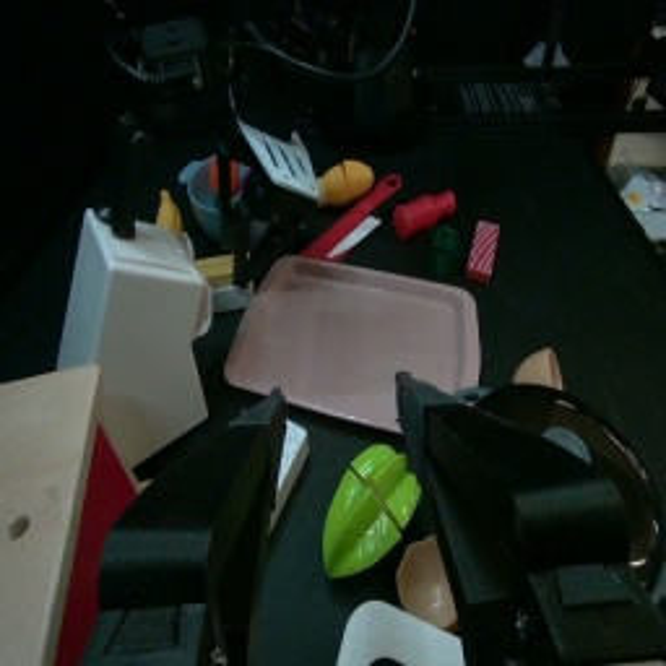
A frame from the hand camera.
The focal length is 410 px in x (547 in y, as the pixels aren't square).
Q1. what is distance of pixel (581, 154) to the camera
Answer in a sentence.
A1. It's roughly 24.8 inches from the lens.

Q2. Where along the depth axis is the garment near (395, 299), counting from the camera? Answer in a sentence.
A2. I'd need a view that shows the garment, and this one doesn't.

Q3. Estimate the true distance between pixel (589, 318) and pixel (68, 469). Tell me briefly.
A3. Somewhere around 18.6 inches.

